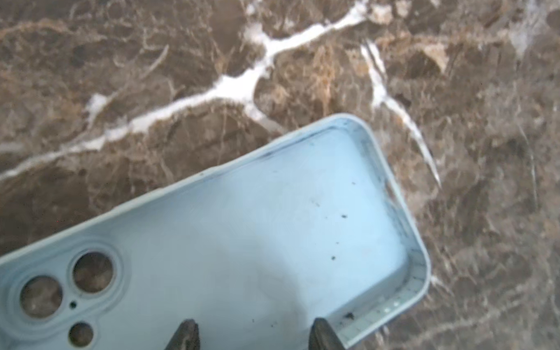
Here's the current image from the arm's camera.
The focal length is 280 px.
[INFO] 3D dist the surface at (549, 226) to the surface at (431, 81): 8.4 cm
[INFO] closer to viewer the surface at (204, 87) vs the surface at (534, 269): the surface at (204, 87)
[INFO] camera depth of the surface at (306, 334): 10.7 cm
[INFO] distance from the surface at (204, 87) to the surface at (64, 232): 7.3 cm
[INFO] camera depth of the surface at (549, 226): 14.4 cm
